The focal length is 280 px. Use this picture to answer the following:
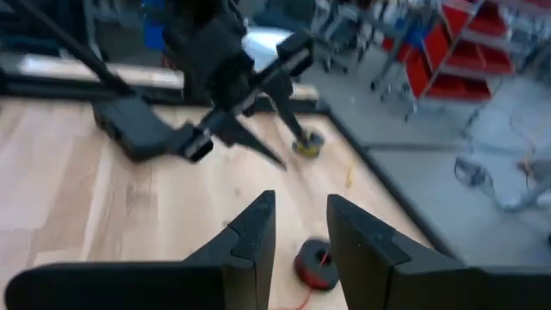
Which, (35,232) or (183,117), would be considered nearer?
(35,232)

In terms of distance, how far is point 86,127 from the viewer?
0.51 meters

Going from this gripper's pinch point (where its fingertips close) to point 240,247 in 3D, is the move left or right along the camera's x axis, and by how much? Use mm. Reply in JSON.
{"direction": "left", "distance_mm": 19}

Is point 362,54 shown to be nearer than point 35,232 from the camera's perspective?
No

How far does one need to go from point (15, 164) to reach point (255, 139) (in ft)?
1.28

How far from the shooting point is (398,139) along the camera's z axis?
100.80 inches

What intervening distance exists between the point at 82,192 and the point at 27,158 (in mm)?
111

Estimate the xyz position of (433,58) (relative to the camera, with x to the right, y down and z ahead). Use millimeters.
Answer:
(1544, -968, 2728)

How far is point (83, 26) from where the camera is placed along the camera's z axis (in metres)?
2.16

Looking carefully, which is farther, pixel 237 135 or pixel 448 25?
pixel 448 25

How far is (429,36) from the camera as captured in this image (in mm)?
2800

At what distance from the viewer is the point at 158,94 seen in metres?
0.62

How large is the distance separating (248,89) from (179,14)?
100 mm

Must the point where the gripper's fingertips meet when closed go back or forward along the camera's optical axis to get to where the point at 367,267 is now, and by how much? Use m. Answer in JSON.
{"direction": "back", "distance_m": 0.038}

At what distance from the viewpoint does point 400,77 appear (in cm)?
329.4

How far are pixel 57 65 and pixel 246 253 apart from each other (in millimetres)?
784

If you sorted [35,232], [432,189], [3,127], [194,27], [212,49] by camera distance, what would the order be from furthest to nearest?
1. [432,189]
2. [3,127]
3. [35,232]
4. [194,27]
5. [212,49]

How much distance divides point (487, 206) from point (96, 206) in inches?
98.49

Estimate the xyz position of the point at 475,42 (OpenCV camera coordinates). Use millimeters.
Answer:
(1954, -1118, 2713)

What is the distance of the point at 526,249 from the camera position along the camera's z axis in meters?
1.78

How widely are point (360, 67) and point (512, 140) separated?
206.8 cm

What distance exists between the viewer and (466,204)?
201.5 cm

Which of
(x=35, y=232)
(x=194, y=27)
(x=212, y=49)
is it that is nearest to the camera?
(x=212, y=49)

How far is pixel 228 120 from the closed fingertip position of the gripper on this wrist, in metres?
0.18

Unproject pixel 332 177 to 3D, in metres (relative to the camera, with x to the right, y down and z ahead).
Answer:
(0.117, 0.045, 0.586)

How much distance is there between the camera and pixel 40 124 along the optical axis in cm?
48.6

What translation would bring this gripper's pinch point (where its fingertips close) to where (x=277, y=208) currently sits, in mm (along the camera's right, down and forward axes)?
(-9, 71, 368)
